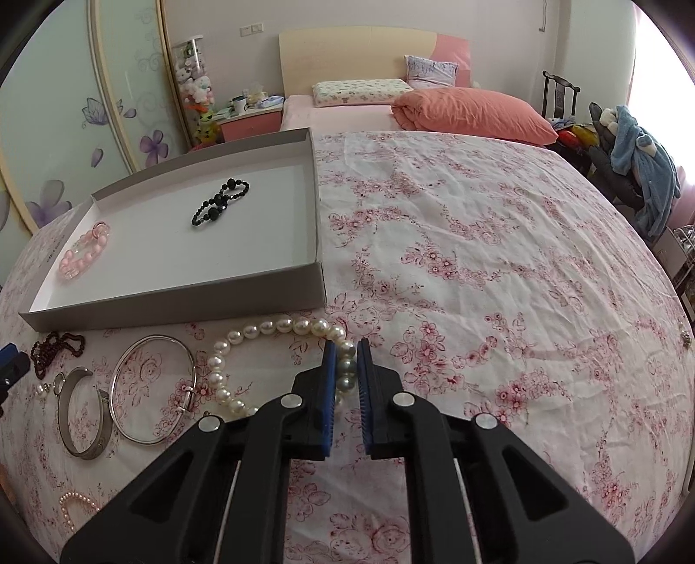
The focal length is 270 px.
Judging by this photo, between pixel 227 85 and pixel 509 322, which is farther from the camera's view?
pixel 227 85

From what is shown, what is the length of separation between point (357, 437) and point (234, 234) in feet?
0.538

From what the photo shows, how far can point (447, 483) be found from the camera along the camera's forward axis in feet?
0.148

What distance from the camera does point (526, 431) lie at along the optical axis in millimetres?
94

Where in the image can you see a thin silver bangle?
(151, 388)

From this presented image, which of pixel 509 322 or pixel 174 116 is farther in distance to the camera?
pixel 174 116

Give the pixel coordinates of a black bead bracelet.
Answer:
(219, 202)

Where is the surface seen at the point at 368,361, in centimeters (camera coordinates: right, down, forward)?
(0.8, 3.1, 10.1)

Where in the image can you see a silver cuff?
(82, 412)

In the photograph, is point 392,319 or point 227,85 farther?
point 227,85

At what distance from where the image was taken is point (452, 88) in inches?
36.22

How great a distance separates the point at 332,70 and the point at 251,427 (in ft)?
7.111

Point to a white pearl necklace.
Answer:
(269, 328)

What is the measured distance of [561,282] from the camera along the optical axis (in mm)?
151

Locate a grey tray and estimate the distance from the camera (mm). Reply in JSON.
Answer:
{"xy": [173, 299], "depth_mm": 120}

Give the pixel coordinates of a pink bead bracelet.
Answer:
(82,256)

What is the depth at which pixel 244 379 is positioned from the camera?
0.121 meters

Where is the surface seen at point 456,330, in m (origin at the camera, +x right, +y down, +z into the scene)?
(0.059, 0.026, 0.134)

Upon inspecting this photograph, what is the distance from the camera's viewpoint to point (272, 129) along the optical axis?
159.0 cm

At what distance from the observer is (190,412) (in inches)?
4.26

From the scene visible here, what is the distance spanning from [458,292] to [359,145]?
0.738ft

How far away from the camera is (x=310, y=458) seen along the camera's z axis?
65 mm

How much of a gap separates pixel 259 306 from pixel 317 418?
7.7cm
